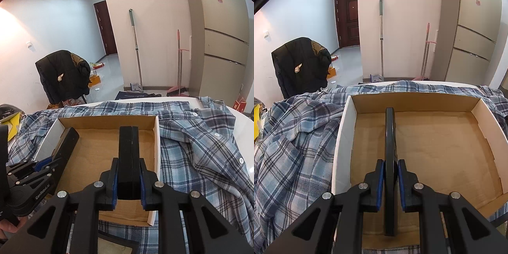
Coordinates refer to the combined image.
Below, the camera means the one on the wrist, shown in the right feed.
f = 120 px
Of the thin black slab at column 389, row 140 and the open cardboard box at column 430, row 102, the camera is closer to the thin black slab.
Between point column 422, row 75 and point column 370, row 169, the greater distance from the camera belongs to point column 422, row 75.
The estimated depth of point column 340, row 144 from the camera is 0.12m.
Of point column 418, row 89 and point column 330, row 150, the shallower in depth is point column 330, row 150.
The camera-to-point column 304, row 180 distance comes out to 0.13m.
